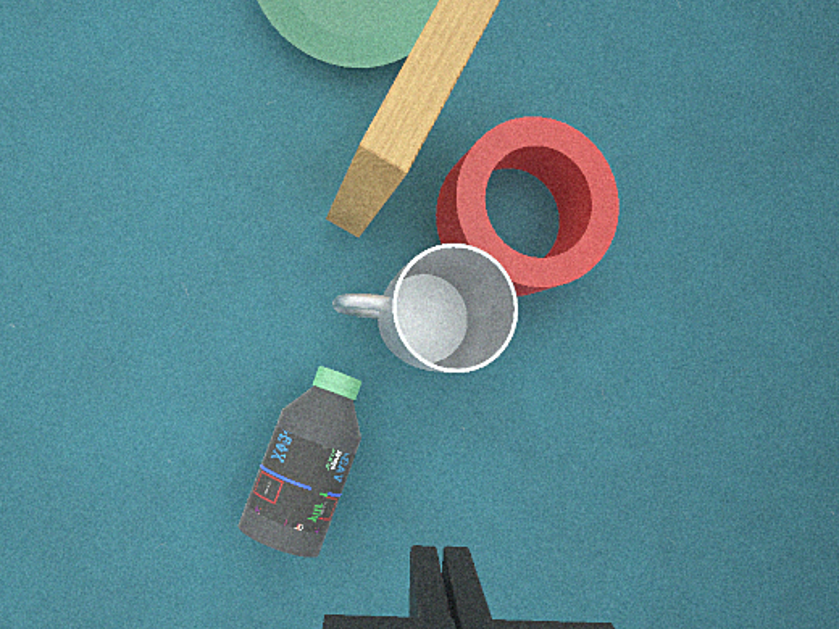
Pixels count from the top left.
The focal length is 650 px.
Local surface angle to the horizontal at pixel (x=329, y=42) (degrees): 23
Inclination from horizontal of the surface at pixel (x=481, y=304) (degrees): 85
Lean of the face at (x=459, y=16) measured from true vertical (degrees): 90
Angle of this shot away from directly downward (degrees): 16
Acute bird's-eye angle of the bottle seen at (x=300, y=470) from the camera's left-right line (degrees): 70
